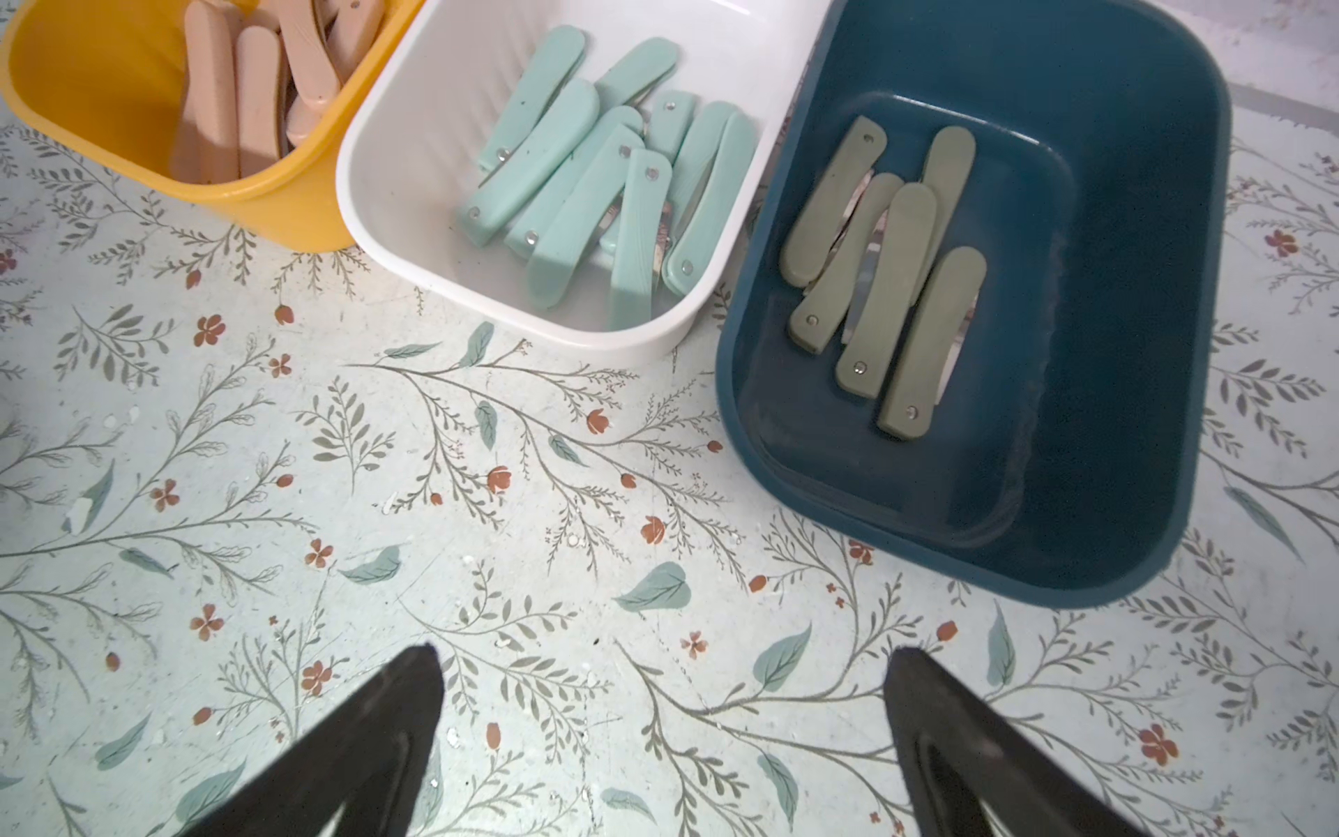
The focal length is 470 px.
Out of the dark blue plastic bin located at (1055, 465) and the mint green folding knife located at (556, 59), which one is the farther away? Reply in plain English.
Comparing how far the dark blue plastic bin located at (1055, 465) and the mint green folding knife located at (556, 59) are from the camera, the farther is the mint green folding knife.
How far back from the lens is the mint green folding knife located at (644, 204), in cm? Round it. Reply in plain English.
The estimated depth of the mint green folding knife located at (644, 204) from the camera is 23cm.
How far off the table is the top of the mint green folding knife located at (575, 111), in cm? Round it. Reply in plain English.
The top of the mint green folding knife located at (575, 111) is 3cm above the table.
